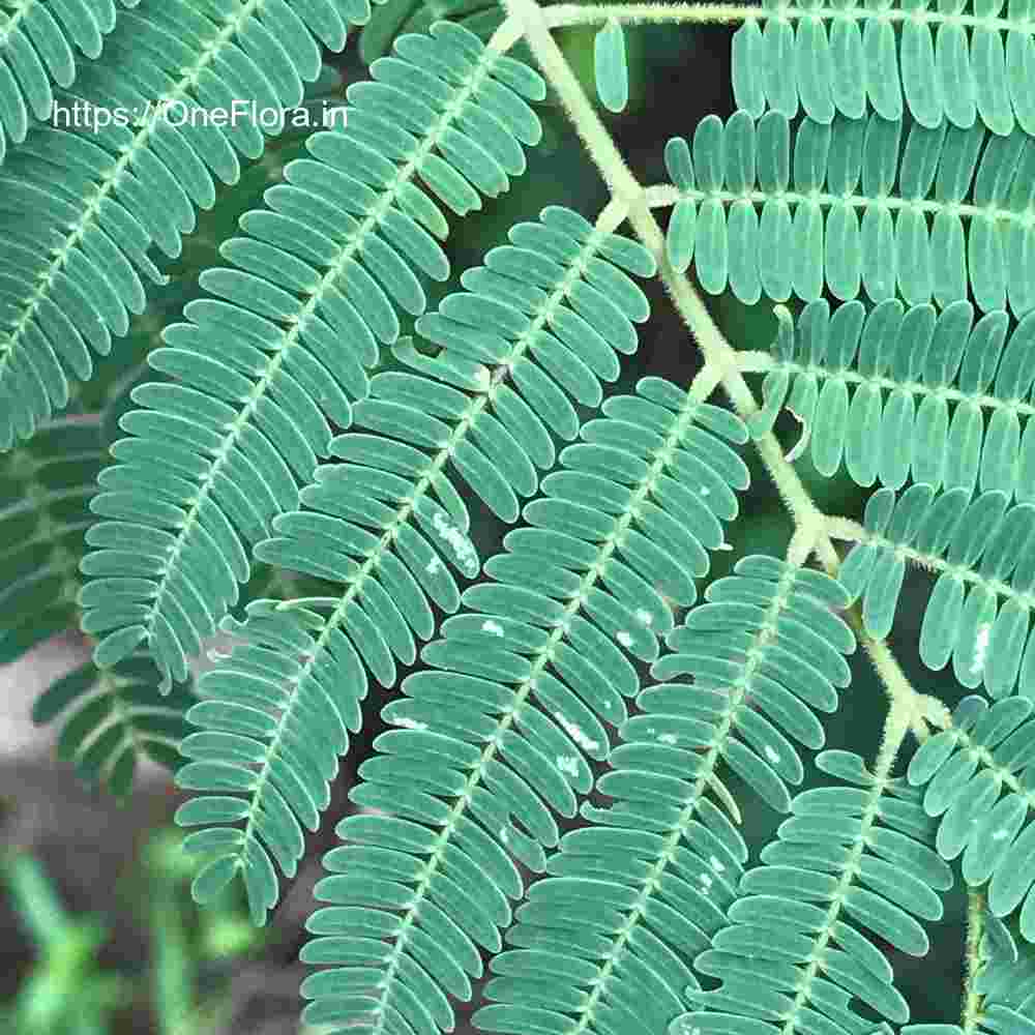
Edge to edge, how wide is the green leaflet @ (414, 514)? 1.7 centimetres
Tell me the distance between the camera and the green leaflet @ (414, 514). 19.0 centimetres
Please estimate the real-world length of the green leaflet @ (414, 514), taking its longest visible dimension. 7.4 centimetres
